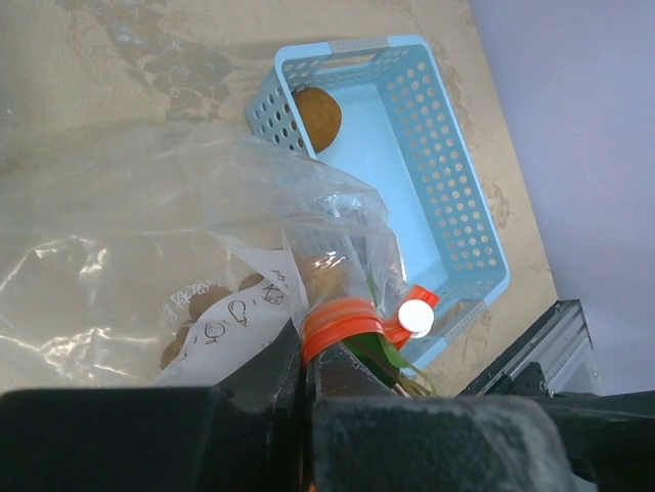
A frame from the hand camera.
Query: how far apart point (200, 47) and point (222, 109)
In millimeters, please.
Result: Around 59 mm
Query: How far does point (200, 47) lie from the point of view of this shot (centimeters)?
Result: Around 36.0 cm
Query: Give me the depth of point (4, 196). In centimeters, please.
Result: Around 26.2 cm
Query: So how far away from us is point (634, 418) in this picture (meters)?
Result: Around 0.174 m
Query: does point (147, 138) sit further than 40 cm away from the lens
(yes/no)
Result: No
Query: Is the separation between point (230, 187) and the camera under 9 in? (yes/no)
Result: No
